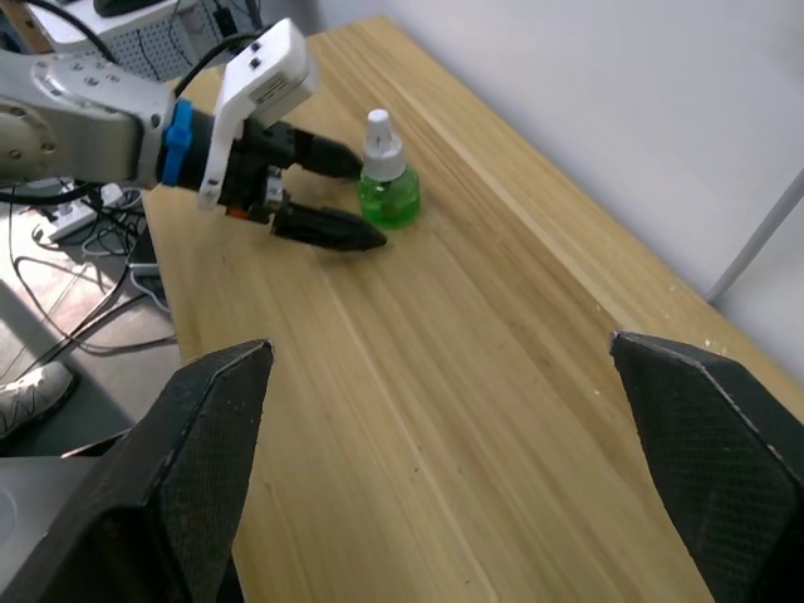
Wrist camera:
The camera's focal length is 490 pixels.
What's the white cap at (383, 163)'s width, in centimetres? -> Around 2.5 centimetres
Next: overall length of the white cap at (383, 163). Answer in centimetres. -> Around 4.4 centimetres
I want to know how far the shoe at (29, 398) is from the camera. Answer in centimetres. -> Around 103.0 centimetres
